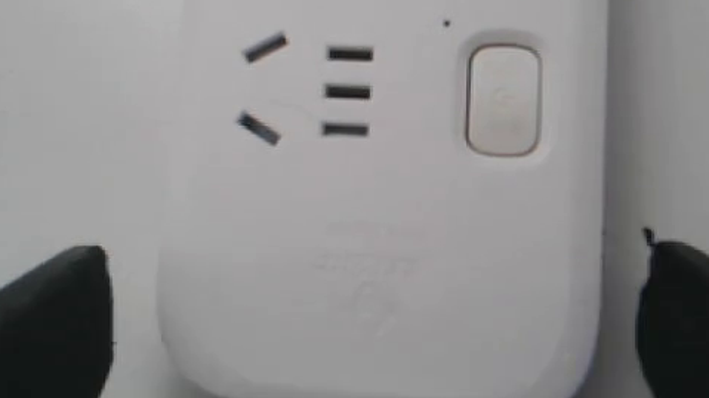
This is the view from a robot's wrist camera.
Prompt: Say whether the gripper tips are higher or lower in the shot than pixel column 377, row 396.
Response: higher

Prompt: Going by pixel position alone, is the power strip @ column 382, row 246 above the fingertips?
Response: yes

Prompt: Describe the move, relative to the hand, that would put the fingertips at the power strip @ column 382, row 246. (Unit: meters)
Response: 0.000 m right, 0.016 m up and 0.003 m back

